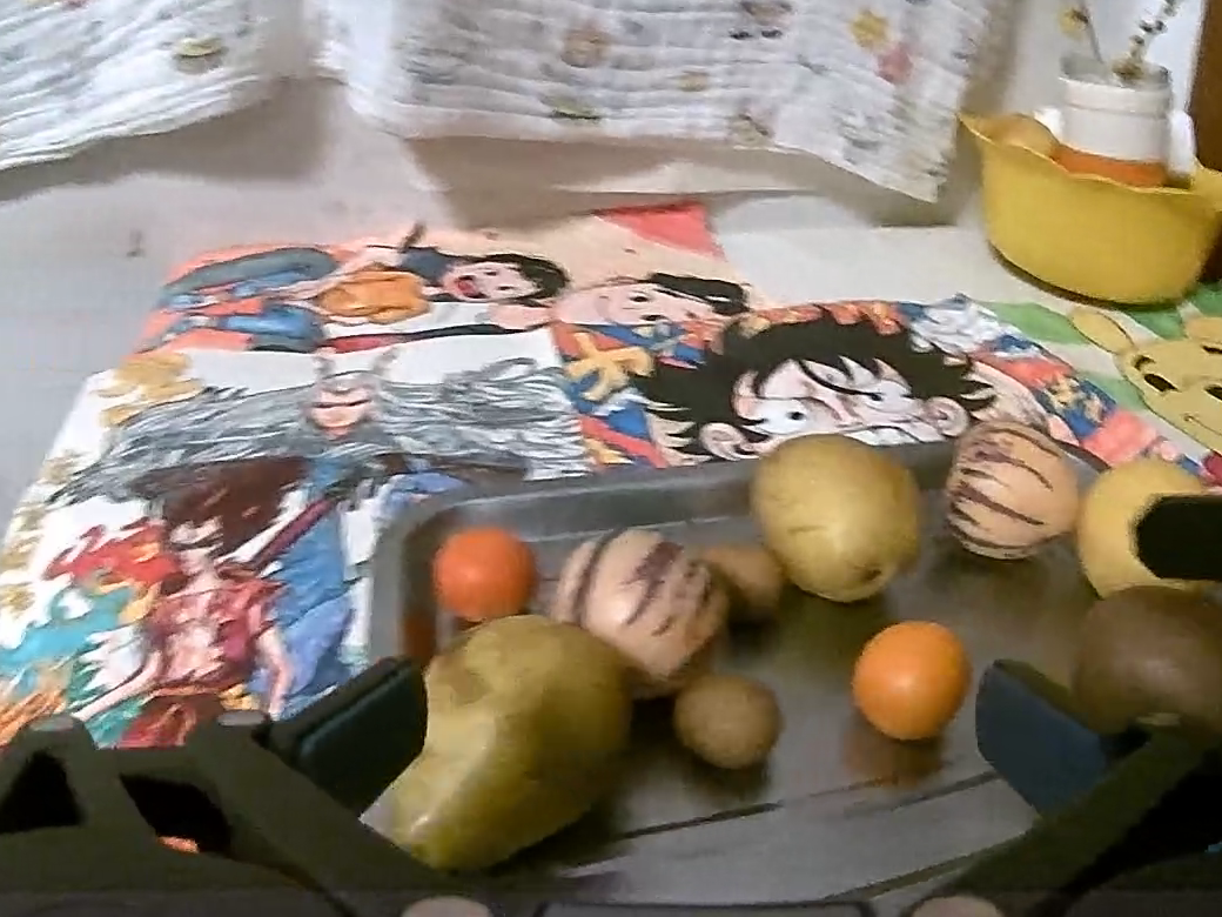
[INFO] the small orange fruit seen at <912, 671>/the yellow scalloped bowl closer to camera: the small orange fruit
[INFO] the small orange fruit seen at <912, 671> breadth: 0.035 m
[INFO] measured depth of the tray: 0.230 m
